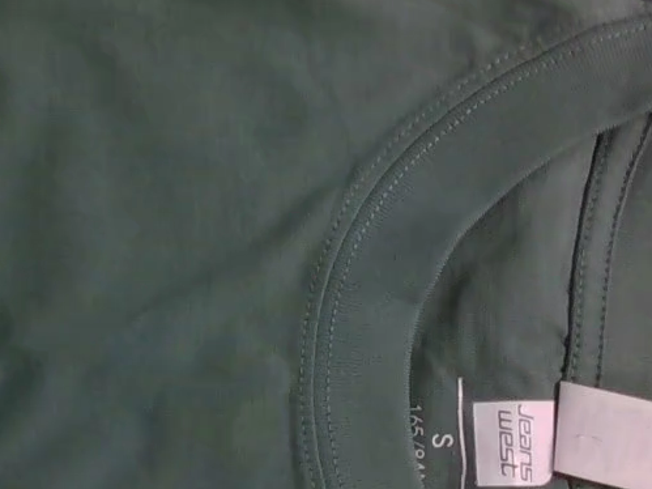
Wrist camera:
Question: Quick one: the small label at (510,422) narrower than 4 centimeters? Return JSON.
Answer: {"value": true}

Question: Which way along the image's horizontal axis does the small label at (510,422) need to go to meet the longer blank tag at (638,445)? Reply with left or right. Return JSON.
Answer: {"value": "right"}

